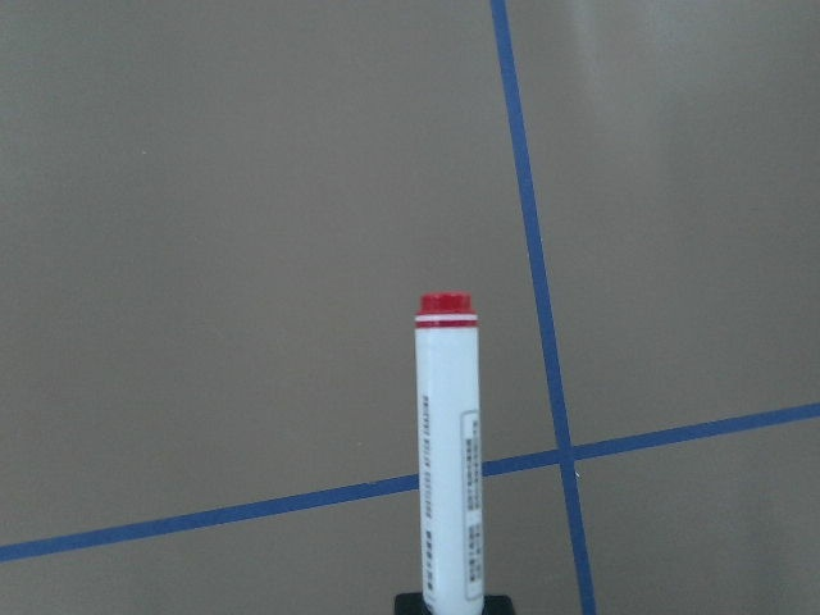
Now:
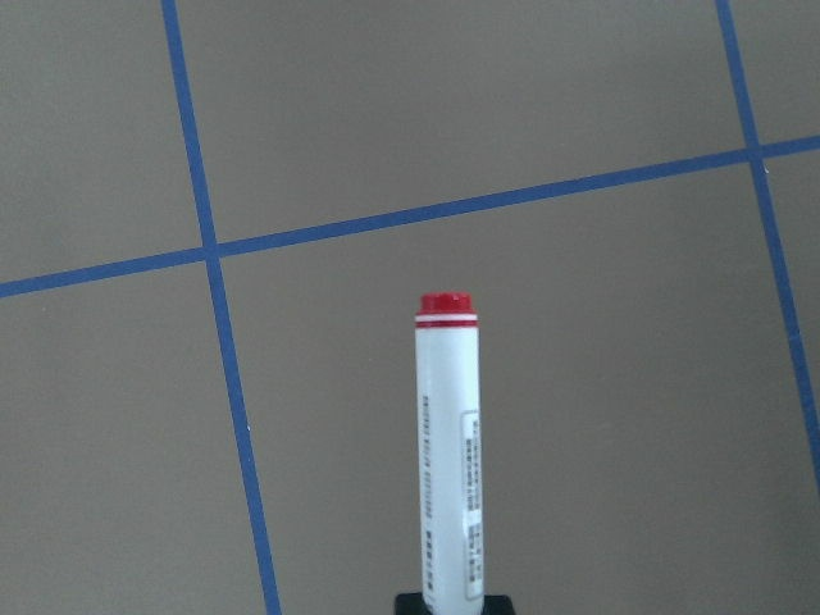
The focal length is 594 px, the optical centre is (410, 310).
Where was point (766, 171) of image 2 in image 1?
[577, 475]
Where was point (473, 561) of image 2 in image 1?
moved
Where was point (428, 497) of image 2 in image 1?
moved
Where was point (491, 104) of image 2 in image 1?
[283, 396]
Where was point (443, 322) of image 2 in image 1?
moved
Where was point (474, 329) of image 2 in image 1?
moved
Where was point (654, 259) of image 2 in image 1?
hidden
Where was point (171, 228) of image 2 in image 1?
out of view
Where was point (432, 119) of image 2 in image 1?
[217, 412]
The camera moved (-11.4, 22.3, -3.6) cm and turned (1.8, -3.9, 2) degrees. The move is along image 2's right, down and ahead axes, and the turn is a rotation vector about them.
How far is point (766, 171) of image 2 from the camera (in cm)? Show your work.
In image 1: (577, 475)
Lens distortion: small
Corrected for the turn = (577, 475) rotated by (-1.8, 3.9, -2) degrees = (630, 492)
Shift in y = 492 − 171 = 321 px
Pixels from centre = 492 − 310 = 182 px
Depth = (focal length × move down − pixels from centre × move ahead) ÷ shift = (594 × 22.3 − 182 × (-3.6)) ÷ 321 = (13246.2 − (-655.2)) ÷ 321 = 13901.4 ÷ 321 = 43.3 cm
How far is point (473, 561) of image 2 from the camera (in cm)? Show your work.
In image 1: it moved, so can't triangulate
Depth ≈ 13.9 cm
